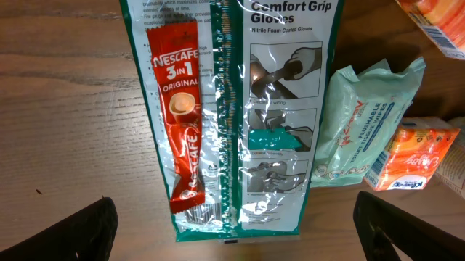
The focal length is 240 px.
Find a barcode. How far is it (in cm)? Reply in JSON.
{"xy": [202, 214], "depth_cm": 23.3}
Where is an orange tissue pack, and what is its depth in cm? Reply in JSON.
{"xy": [410, 156], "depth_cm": 20.9}
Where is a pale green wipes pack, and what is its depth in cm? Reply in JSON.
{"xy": [368, 96], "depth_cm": 16.6}
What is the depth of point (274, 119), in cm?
18.0
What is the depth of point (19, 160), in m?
0.197
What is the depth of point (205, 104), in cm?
17.4
